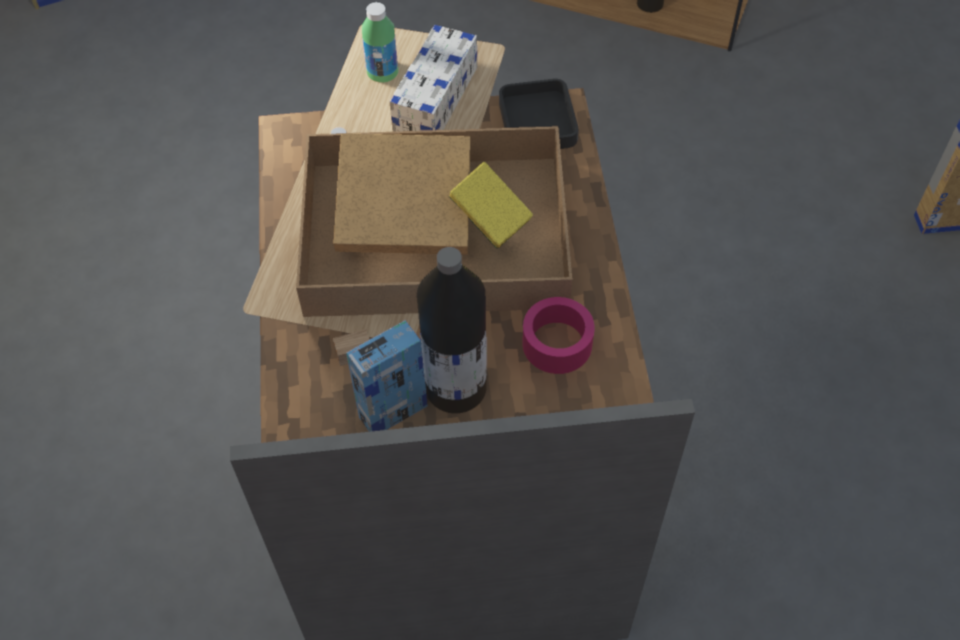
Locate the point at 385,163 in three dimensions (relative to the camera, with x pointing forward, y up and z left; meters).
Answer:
(1.761, 0.239, 0.144)

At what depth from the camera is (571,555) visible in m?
1.789

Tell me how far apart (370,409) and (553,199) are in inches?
19.92

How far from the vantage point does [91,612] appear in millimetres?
2200

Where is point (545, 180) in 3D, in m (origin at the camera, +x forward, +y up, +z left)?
(1.870, 0.226, -0.106)

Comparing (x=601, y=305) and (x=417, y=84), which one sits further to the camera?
(x=417, y=84)

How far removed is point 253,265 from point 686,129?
1114mm

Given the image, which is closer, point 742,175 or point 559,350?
point 559,350

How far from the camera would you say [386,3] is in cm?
314.2

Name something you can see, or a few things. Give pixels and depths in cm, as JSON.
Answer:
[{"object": "sponge", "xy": [490, 205], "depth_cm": 171.4}]

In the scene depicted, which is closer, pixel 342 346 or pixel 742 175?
pixel 342 346

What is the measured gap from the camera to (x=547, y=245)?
5.894 ft

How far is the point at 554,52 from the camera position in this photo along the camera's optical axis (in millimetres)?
3031

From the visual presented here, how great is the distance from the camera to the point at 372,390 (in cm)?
151.8

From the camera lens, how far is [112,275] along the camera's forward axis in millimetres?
2642

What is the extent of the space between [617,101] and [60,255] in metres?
1.405

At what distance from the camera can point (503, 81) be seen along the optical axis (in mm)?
2973

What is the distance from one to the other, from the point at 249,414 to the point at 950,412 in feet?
4.836
